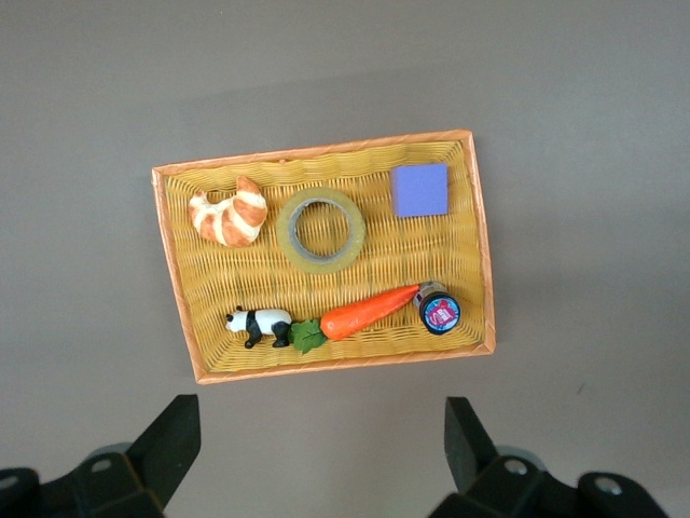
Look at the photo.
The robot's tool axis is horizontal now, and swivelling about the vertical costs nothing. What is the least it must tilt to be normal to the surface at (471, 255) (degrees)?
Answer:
23
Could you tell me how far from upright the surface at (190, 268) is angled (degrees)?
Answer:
23
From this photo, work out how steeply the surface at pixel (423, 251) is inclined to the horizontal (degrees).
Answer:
2
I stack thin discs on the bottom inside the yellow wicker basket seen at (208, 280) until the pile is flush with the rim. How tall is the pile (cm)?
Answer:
6.5
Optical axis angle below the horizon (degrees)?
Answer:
82
